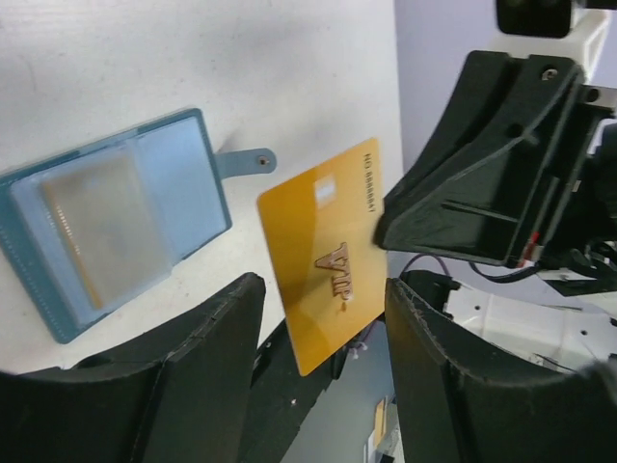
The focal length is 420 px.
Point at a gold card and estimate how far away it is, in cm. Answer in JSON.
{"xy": [319, 211], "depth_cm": 14.6}
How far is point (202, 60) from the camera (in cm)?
32.3
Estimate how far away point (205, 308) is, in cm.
10.7
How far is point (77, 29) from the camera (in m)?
0.238
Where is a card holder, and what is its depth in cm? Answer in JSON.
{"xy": [101, 214], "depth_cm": 25.8}
